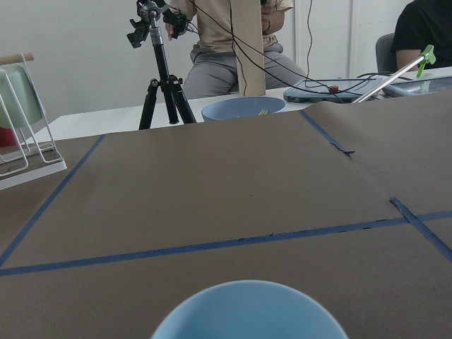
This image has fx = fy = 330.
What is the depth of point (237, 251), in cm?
29.9
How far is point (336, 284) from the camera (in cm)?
25.3
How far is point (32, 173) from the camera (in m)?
0.49
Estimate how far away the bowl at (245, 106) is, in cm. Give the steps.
Actual size ≈ 19.7 cm
Opposite edges: (201, 112), (284, 101)
Size in the image = √((284 - 201)² + (112 - 101)²) = 84 px
Depth = focal length · actual size / size in the image = 330 · 19.7 / 84 = 77.4 cm
